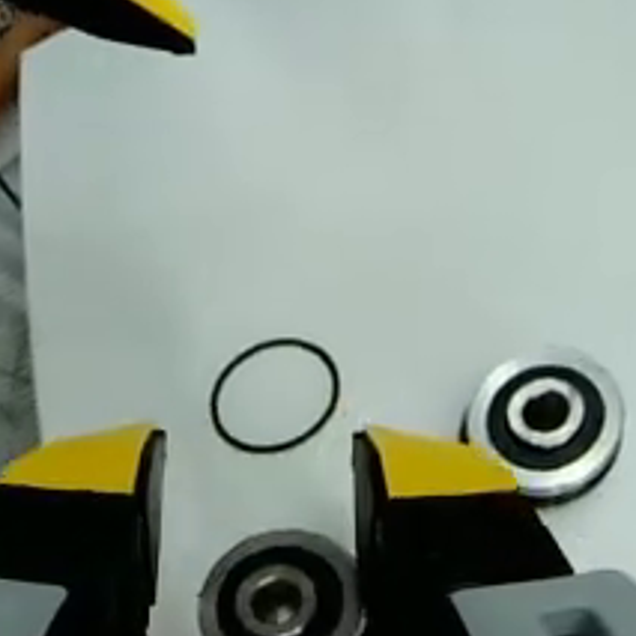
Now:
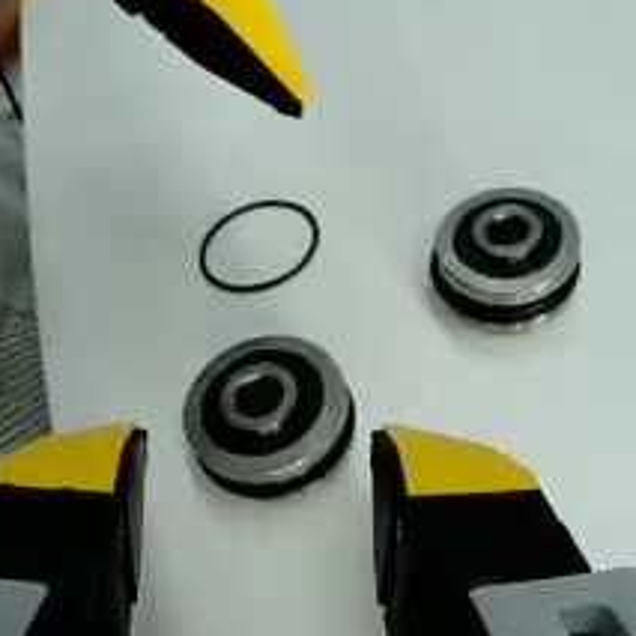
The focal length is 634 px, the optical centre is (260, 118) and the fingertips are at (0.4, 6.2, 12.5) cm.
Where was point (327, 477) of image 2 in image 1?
out of view
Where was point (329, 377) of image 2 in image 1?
[346, 576]
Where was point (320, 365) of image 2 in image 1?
[338, 565]
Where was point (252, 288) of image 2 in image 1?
[268, 448]
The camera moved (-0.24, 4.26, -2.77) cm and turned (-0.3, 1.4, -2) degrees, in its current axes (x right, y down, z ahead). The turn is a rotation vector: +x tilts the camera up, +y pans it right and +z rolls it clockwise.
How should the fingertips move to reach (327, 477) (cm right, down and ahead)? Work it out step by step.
In image 1: out of view, so can't triangulate
Estimated depth ~ 13.9 cm
Right of the camera ~ 1.7 cm
Down from the camera ~ 8.9 cm
Offset = (right, down, depth) - fingertips = (1.7, 8.9, 13.9) - (0.4, 6.2, 12.5) = (1.3, 2.7, 1.4) cm
Is that point where the fingertips would close? no
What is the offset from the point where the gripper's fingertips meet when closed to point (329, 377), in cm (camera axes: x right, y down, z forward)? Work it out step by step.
In image 1: (346, 576)
Lens distortion: too large to triangulate
Estimated depth ~ 14.4 cm
Right of the camera ~ 1.7 cm
Down from the camera ~ 6.3 cm
Offset = (right, down, depth) - fingertips = (1.7, 6.3, 14.4) - (0.4, 6.2, 12.5) = (1.3, 0.1, 1.9) cm
Is that point where the fingertips would close? no
